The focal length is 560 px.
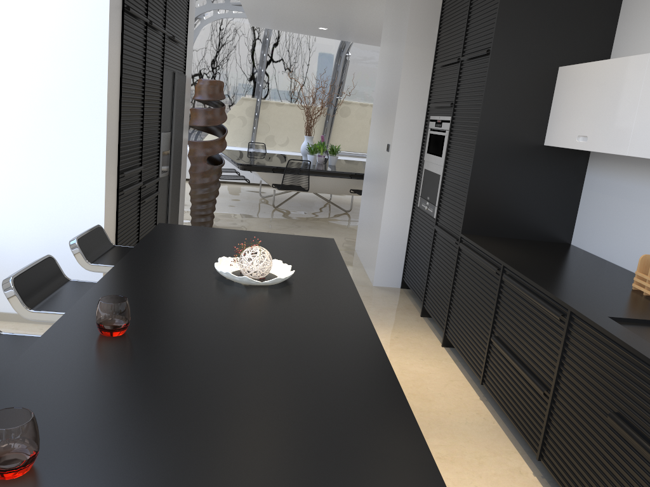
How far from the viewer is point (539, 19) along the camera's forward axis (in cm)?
365

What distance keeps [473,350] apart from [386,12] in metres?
4.17

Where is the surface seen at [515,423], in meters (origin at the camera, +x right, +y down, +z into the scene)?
(0.98, 0.93, 2.91)

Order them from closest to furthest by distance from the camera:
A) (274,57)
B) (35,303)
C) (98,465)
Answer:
(98,465) < (35,303) < (274,57)

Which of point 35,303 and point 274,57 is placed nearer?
point 35,303

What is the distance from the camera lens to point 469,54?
13.5 ft

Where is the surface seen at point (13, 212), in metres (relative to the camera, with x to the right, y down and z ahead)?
(-1.99, -0.20, 3.58)

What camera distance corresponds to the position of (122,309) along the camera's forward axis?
1.63 meters

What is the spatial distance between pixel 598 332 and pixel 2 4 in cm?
363

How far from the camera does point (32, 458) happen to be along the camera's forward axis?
1.02 metres

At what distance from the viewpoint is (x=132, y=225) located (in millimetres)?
4304

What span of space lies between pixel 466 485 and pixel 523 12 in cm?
287

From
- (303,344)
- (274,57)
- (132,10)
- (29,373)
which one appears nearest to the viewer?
(29,373)

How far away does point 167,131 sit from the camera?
5198 mm

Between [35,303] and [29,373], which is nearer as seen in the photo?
[29,373]

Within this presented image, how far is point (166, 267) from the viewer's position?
237 cm

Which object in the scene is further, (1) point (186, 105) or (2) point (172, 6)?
(1) point (186, 105)

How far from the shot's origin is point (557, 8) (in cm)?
364

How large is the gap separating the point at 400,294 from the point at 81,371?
409cm

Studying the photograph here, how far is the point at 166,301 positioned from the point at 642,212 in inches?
109

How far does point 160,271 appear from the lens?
2.31 meters

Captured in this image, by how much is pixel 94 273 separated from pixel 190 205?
497 cm

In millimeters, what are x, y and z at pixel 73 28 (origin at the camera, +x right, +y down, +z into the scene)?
(-1502, -1286, 3359)
